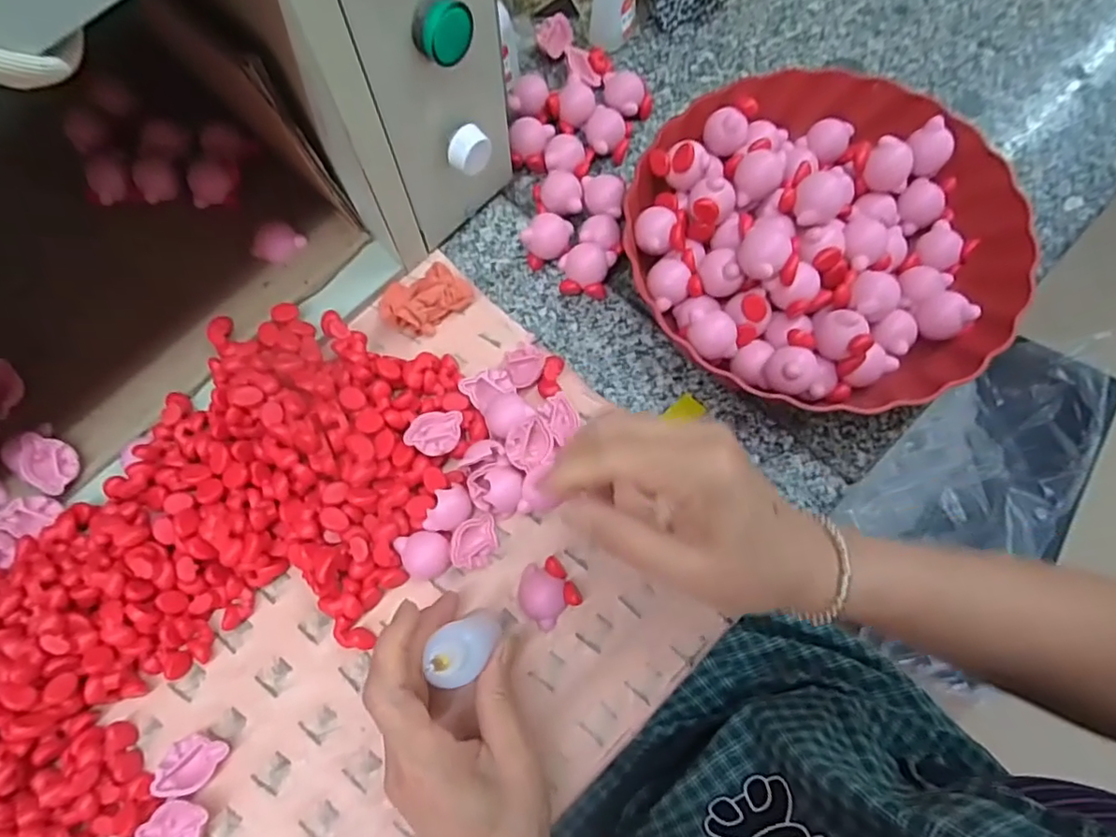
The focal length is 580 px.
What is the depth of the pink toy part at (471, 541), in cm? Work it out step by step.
Edge pixels: (476, 512), (475, 568)
Actual span ≈ 3.4 cm
Apparent span = √((476 − 475)² + (568 − 512)²) = 56 px
Distance = focal length × actual span ÷ apparent span = 580 × 3.4 ÷ 56 = 35.2 cm
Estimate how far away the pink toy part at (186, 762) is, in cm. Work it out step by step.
Edge pixels: (208, 735), (162, 799)
Actual span ≈ 4.3 cm
Apparent span = √((208 − 162)² + (799 − 735)²) = 79 px
Distance = focal length × actual span ÷ apparent span = 580 × 4.3 ÷ 79 = 31.6 cm
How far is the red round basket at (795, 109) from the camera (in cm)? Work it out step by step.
Edge pixels: (621, 242), (1037, 242)
Actual span ≈ 26.7 cm
Apparent span = 1037 − 621 = 416 px
Distance = focal length × actual span ÷ apparent span = 580 × 26.7 ÷ 416 = 37.2 cm
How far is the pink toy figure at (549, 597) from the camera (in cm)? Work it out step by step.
Edge pixels: (526, 567), (559, 618)
Actual span ≈ 3.6 cm
Apparent span = √((559 − 526)² + (618 − 567)²) = 61 px
Distance = focal length × actual span ÷ apparent span = 580 × 3.6 ÷ 61 = 34.2 cm
